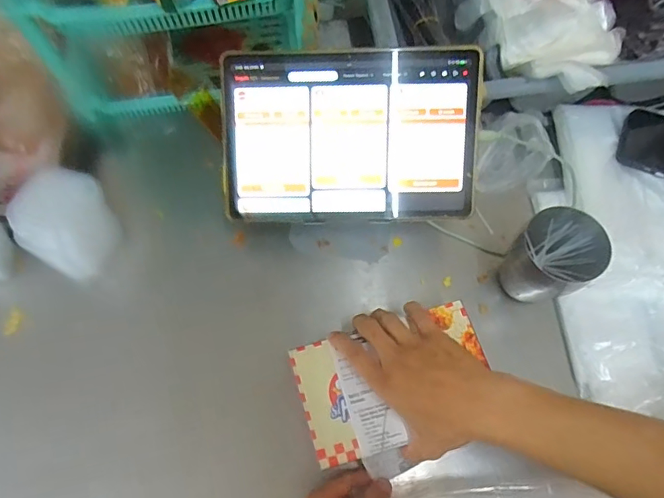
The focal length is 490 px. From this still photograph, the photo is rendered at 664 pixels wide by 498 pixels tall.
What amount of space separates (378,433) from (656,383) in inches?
11.10

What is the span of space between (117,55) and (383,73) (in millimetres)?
341

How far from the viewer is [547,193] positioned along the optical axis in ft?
1.922

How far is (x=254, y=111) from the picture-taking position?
0.493 m

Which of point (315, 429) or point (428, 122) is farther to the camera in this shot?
point (428, 122)

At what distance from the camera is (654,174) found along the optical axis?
57.8cm

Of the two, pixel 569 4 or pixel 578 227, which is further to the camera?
pixel 569 4

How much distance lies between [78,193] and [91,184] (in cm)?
1.6

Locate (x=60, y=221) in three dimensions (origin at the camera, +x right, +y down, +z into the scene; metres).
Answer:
(-0.284, -0.029, 0.491)

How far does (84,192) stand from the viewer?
1.623 ft

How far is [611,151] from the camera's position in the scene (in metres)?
0.592

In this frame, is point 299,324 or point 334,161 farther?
point 299,324

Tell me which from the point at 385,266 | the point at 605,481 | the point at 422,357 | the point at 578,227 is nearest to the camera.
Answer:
the point at 605,481

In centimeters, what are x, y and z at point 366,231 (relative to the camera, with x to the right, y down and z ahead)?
(3.9, -2.1, 56.9)

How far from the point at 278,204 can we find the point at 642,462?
1.192ft

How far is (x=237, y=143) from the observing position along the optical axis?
1.637 ft

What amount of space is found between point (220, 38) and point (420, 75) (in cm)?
32.2

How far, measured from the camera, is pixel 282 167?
0.506 m

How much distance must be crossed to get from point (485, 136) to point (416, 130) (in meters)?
0.070

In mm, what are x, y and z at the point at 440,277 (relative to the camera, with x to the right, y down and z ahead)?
(120, 32, 559)

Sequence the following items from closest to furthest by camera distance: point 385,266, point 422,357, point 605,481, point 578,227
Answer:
1. point 605,481
2. point 422,357
3. point 578,227
4. point 385,266

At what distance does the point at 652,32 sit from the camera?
2.029 ft

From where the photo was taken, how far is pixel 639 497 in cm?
34.0
